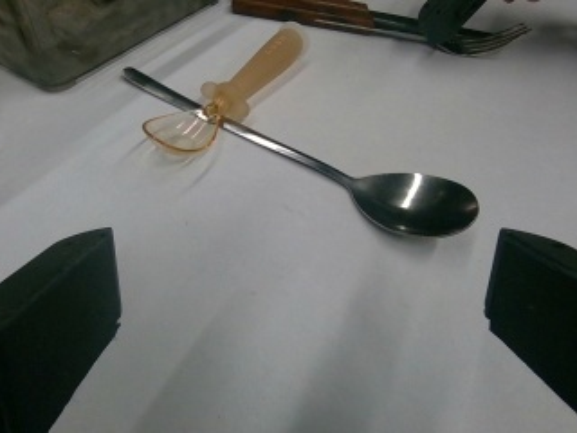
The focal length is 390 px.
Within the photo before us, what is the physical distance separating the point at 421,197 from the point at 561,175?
0.099 m

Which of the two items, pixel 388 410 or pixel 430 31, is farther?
pixel 430 31

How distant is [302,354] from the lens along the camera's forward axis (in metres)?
0.131

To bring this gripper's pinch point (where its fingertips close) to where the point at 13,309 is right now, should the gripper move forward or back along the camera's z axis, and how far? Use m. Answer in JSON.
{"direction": "back", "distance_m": 0.059}

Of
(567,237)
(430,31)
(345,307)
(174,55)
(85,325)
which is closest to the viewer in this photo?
(85,325)

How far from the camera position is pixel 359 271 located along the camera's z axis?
15.5 cm

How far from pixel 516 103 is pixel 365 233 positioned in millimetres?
158

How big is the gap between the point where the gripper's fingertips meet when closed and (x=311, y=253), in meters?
0.043

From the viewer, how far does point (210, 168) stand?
175mm

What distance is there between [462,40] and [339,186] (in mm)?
177

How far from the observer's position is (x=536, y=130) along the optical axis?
0.234m

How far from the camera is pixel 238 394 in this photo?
0.120m

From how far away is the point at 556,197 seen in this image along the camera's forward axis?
20.0 centimetres

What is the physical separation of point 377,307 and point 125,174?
117 mm

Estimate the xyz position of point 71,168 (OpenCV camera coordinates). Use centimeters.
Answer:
(-9.3, -2.0, 16.3)

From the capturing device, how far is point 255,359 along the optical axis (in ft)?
0.417

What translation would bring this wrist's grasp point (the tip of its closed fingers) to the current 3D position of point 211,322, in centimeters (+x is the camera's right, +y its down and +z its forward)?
(-2.9, 2.8, 1.8)

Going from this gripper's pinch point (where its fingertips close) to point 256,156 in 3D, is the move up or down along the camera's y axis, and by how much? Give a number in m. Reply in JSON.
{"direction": "up", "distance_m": 0.036}

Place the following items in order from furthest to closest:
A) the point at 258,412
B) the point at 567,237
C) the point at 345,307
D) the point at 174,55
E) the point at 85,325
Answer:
1. the point at 174,55
2. the point at 567,237
3. the point at 345,307
4. the point at 258,412
5. the point at 85,325

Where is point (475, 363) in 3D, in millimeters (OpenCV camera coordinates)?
(65, 51, 139)

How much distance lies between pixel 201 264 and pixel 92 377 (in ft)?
0.167

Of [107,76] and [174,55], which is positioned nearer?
[107,76]

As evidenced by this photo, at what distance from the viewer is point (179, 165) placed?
173mm

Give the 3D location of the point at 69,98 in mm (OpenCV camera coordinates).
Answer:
(-110, -59, 189)

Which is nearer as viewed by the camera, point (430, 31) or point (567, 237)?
point (567, 237)

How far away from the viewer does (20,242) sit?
0.138 metres
